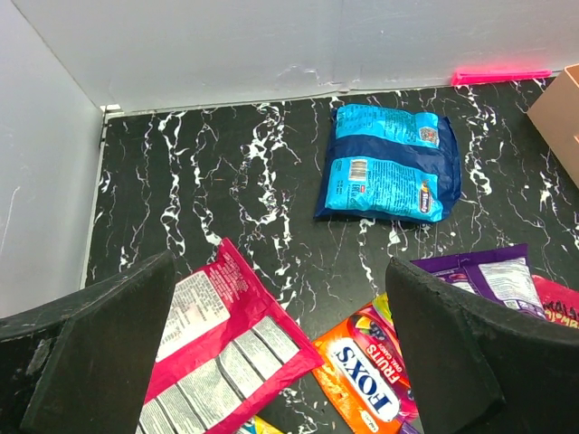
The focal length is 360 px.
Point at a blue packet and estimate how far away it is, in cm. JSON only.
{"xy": [393, 160], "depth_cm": 47.4}
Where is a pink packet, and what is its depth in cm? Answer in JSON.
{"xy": [232, 348], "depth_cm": 40.1}
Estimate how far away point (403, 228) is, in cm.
48.5
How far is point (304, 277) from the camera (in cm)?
46.5
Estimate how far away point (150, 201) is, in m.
0.520
